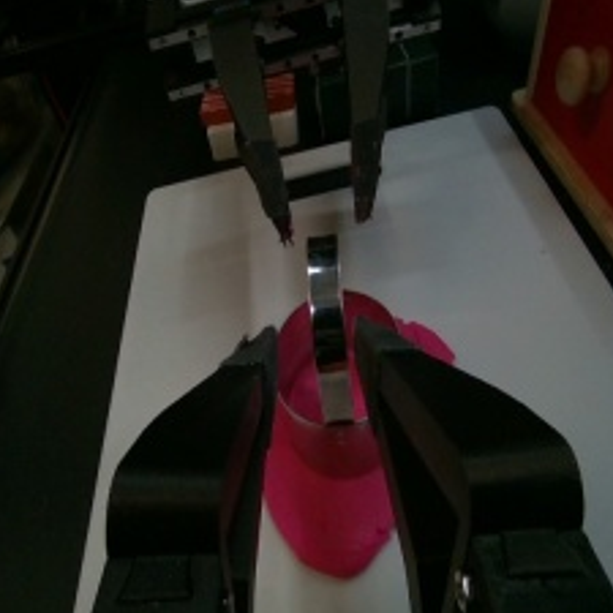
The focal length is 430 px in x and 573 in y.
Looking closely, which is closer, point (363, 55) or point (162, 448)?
point (162, 448)

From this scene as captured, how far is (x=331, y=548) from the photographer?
17.6 cm

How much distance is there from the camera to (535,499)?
0.07 metres

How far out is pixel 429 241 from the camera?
26.3 centimetres

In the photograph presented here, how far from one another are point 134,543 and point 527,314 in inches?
8.40

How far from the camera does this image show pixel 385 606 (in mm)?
166

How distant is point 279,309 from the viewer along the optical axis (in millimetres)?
254

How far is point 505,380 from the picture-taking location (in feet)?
0.68

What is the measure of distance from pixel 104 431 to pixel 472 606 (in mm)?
207

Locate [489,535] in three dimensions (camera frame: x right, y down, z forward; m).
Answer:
(0.031, 0.029, 0.072)

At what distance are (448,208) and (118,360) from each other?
218 mm

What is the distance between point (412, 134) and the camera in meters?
0.32

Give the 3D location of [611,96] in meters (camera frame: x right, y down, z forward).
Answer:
(0.160, -0.083, 0.226)

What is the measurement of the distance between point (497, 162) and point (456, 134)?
0.04 metres

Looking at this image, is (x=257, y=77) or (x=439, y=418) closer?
(x=439, y=418)

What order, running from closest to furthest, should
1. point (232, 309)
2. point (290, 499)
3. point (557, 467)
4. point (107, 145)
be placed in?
1. point (557, 467)
2. point (290, 499)
3. point (232, 309)
4. point (107, 145)

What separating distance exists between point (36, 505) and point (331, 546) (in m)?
0.15

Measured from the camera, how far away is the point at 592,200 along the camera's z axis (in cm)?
24.5

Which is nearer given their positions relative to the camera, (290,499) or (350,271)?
(290,499)

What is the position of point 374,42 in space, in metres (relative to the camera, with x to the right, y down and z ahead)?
(0.031, -0.092, 0.196)

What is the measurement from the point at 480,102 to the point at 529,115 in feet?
0.15

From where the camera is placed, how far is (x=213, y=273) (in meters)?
0.28

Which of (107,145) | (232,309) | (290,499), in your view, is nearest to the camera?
(290,499)
